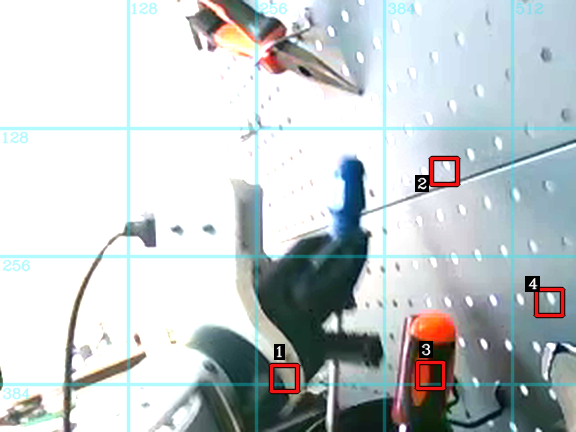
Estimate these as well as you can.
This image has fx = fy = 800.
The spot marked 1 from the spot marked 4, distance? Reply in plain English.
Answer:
Best guess: 11.6cm.
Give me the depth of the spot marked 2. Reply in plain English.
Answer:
39.1cm.
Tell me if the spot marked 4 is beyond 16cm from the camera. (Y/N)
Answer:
Y
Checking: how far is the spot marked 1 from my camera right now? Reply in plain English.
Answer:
Close to 34.2cm.
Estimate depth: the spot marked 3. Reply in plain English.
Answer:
40.2cm, roughly.
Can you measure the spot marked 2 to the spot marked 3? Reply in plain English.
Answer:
Just about 10.1cm.
